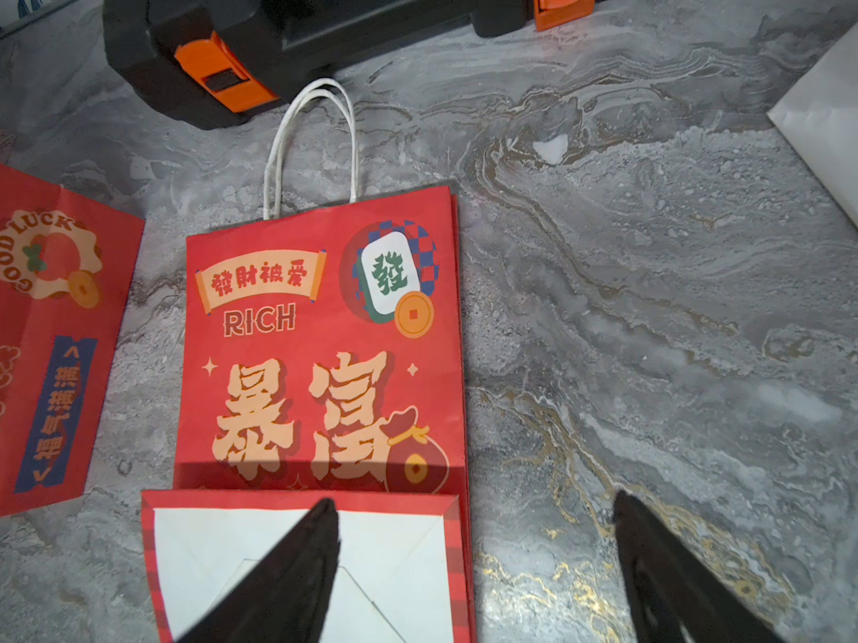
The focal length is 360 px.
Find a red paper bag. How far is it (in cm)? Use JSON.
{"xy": [61, 246], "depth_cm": 25.7}
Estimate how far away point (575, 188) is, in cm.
21.9
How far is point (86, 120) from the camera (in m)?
0.354
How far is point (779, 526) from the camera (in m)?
0.167
